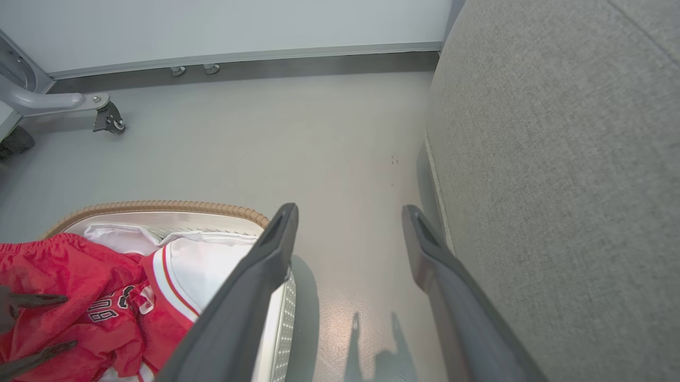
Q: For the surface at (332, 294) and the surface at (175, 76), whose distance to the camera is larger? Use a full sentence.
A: As for the surface at (332, 294) and the surface at (175, 76), the farther away is the surface at (175, 76).
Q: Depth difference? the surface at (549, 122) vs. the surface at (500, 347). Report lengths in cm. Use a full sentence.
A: In this image, the surface at (549, 122) is behind the surface at (500, 347) by roughly 9.2 centimetres.
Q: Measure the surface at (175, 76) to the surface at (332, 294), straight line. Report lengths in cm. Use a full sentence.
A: The estimated distance from the surface at (332, 294) to the surface at (175, 76) is 67.6 centimetres.
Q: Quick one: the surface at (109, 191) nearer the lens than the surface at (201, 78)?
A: Yes.
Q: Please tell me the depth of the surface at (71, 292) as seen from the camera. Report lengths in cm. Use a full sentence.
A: The camera is separated from the surface at (71, 292) by 23.9 centimetres.
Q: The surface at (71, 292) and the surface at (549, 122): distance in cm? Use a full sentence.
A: The segment joining the surface at (71, 292) and the surface at (549, 122) has a length of 41.4 centimetres.
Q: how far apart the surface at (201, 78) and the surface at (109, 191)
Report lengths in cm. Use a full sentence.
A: The segment joining the surface at (201, 78) and the surface at (109, 191) has a length of 34.2 centimetres.
